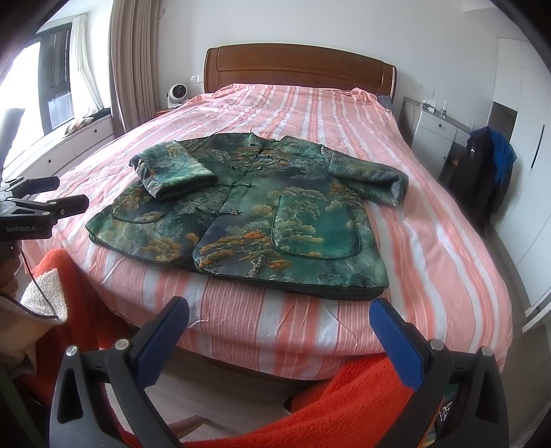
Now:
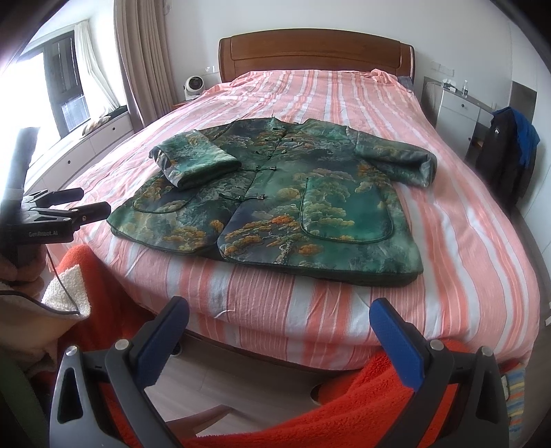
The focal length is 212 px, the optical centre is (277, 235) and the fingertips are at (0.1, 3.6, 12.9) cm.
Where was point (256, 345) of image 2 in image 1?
[228, 355]
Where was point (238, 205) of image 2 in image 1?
[213, 219]
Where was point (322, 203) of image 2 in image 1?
[294, 220]
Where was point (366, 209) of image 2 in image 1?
[335, 227]
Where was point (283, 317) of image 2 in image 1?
[255, 328]
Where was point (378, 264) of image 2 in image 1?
[345, 279]
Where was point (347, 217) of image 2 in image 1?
[317, 235]
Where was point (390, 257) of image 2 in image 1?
[356, 273]
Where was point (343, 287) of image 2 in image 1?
[312, 300]
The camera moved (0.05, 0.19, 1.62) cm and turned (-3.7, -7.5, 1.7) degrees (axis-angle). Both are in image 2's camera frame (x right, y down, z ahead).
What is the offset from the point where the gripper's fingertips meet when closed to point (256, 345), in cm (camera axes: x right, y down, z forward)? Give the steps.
Same point in image 1: (228, 355)
Lens distortion: too large to triangulate
Estimated depth: about 31.9 cm
Right of the camera: about -3.5 cm
Down from the camera: about 18.3 cm
From the fingertips = (right, down, depth) - fingertips = (-3.5, 18.3, 31.9) - (0.1, 3.6, 12.9) = (-3.6, 14.7, 19.0) cm
Between the fingers? no
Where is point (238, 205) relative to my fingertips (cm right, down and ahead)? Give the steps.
Same point in image 1: (213, 219)
Lens distortion: small
With the camera's turn undone = (213, 219) rotated by (3.7, 7.5, -1.7) degrees = (241, 207)
Shift in x = 241 - 238 = 3 px, too small to triangulate
Estimated depth: about 34.8 cm
Right of the camera: about -6.5 cm
Down from the camera: about -5.1 cm
From the fingertips = (right, down, depth) - fingertips = (-6.5, -5.1, 34.8) - (0.1, 3.6, 12.9) = (-6.6, -8.7, 21.9) cm
Between the fingers? no
